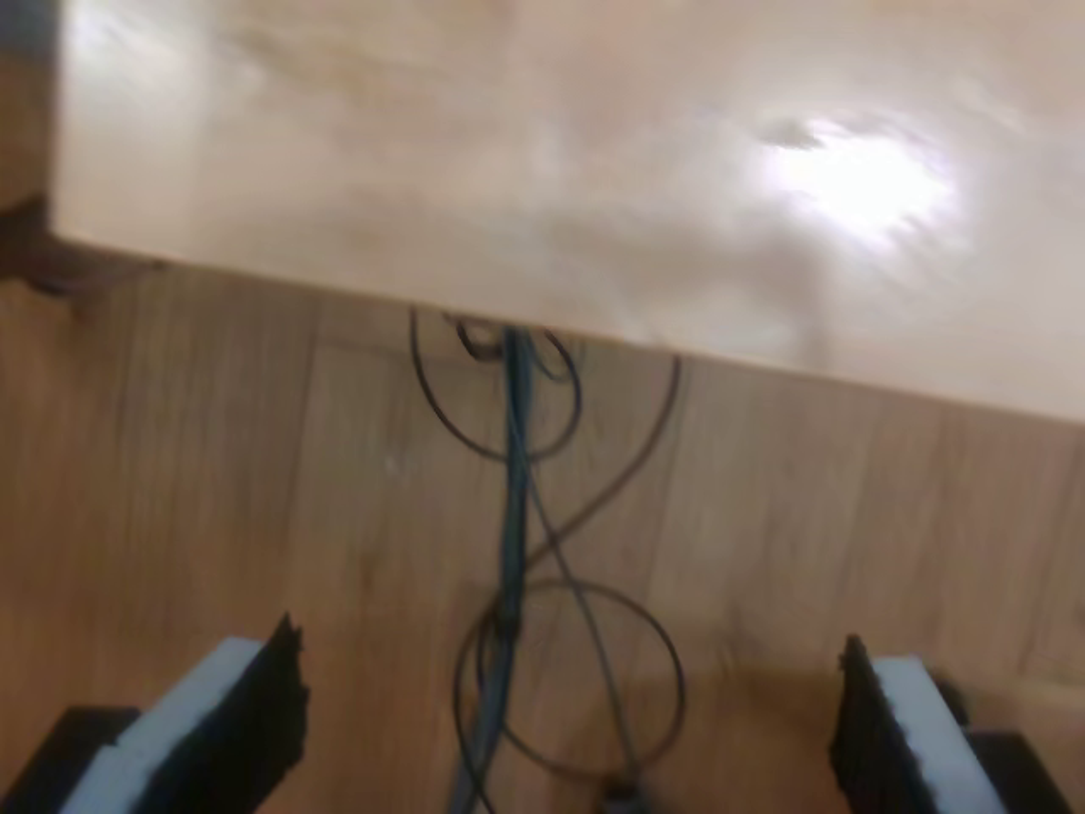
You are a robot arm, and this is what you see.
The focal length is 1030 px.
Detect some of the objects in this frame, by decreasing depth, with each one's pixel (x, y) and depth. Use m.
- black cable: [487, 728]; 0.871 m
- black cable: [487, 633]; 0.854 m

